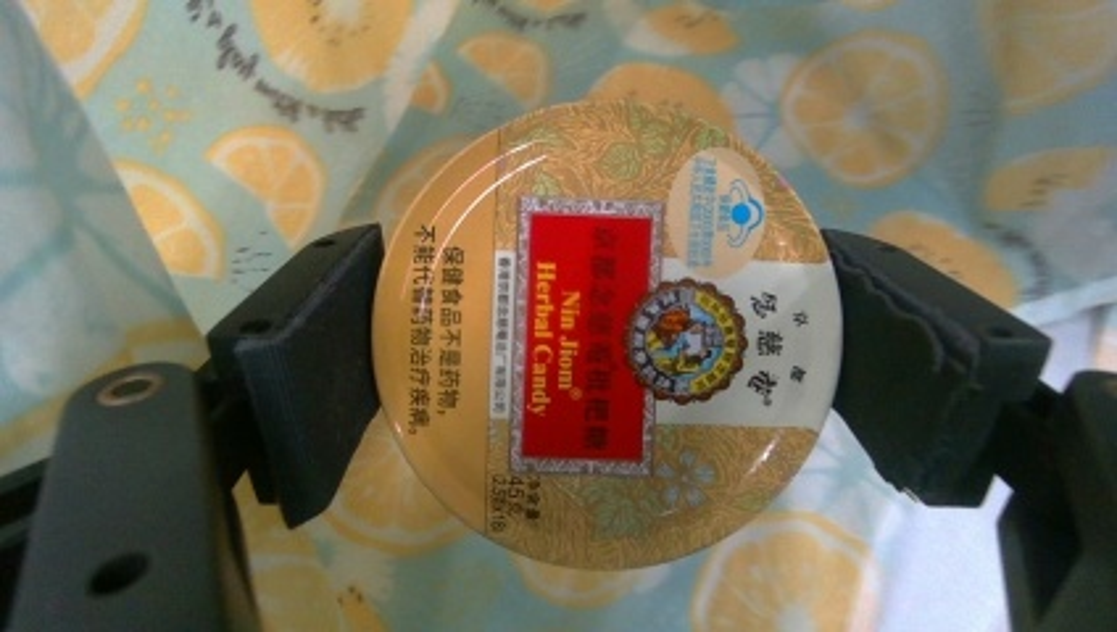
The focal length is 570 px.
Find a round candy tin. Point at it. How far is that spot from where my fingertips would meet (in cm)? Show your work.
Where the fingertips would meet: at (583, 291), depth ≈ 10.8 cm
Round candy tin: at (607, 319), depth ≈ 7.7 cm
Ahead = object depth − fingertip depth = 7.7 − 10.8 = -3.1 cm
Right of the fingertips ≈ 0.2 cm
Down from the fingertips ≈ 0.5 cm
Distance = √(ahead² + right² + down²) = √((-3.1)² + 0.2² + 0.5²) = 3.1 cm
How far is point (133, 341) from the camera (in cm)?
14.9
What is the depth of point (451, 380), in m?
0.078
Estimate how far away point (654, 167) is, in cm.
7.7
